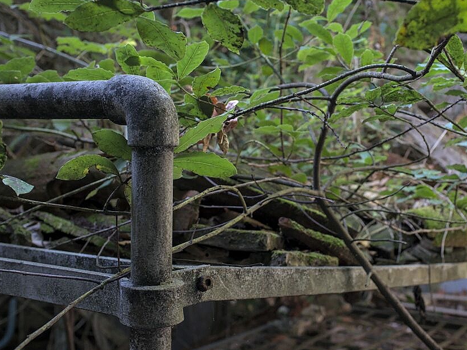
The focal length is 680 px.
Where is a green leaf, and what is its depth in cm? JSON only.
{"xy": [459, 12], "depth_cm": 47.1}
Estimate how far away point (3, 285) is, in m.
0.721
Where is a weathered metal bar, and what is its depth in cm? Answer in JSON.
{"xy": [319, 279], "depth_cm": 92.7}
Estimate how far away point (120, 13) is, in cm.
57.9
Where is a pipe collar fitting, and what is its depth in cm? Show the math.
Position in the image: (151, 304)
Edges: (119, 306), (181, 303)
Size in the image = sqrt((181 - 119)**2 + (306 - 303)**2) = 62 px
True size ~ 5.1 cm
Depth = focal length * true size / size in the image = 680 * 5.1 / 62 = 55.9 cm
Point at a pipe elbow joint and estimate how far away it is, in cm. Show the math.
Position in the image: (144, 111)
Edges: (115, 77), (173, 146)
Size in the image = sqrt((173 - 115)**2 + (146 - 77)**2) = 90 px
True size ~ 7.5 cm
Depth = focal length * true size / size in the image = 680 * 7.5 / 90 = 56.7 cm
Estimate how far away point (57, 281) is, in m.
0.683
